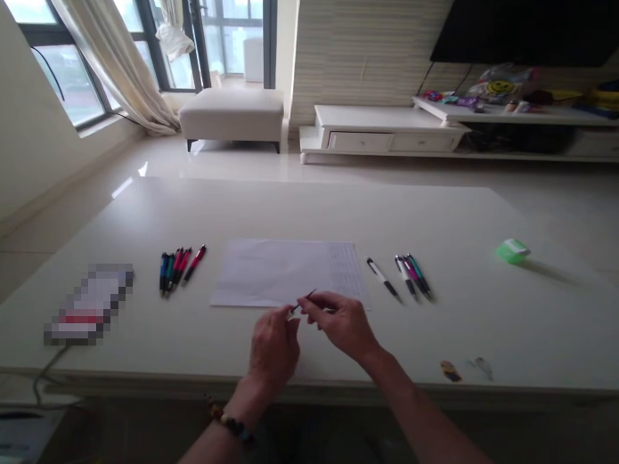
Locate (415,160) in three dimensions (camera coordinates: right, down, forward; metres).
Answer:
(0.689, -0.622, 1.843)

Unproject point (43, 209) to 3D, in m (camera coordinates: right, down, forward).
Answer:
(-1.460, -0.152, 1.400)

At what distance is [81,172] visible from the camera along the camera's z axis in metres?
1.51

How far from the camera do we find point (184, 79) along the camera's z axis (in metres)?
2.48

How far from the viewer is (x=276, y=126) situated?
1732 millimetres

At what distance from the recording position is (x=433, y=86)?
1.86m

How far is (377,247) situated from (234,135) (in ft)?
4.75

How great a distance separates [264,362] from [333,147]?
159.9 cm

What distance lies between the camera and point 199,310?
1.819ft

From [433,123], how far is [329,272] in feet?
5.44

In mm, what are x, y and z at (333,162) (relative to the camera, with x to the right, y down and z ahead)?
(163, -629, 1854)

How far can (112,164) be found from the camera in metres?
1.75

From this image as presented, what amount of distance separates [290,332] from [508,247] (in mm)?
549

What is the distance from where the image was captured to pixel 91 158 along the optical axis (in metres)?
1.51

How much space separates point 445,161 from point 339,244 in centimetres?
164.4

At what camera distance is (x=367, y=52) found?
63.99 inches

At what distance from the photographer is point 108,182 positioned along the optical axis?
1.80 meters
